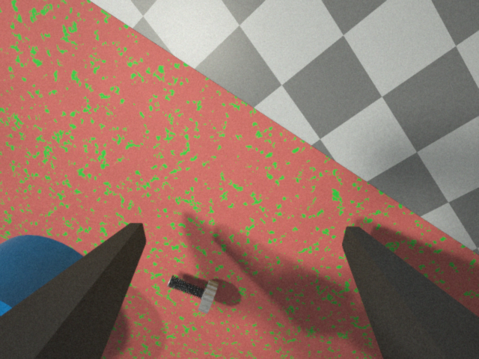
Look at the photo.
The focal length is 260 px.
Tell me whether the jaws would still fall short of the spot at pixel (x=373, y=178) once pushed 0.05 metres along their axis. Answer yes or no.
No.
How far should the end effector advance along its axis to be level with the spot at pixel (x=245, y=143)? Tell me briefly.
About 0.033 metres along the axis.
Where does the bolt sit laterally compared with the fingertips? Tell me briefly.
Something like 0.029 metres to the left.
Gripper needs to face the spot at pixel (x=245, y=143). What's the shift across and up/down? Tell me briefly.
0.001 metres to the right and 0.033 metres up, roughly.
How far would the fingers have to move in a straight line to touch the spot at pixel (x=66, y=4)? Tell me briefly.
About 0.140 metres from the spot at pixel (x=66, y=4).
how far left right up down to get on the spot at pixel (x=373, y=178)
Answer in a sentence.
Adjust 0.067 metres to the right and 0.018 metres up.
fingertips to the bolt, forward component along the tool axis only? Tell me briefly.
Approximately 0.013 metres.
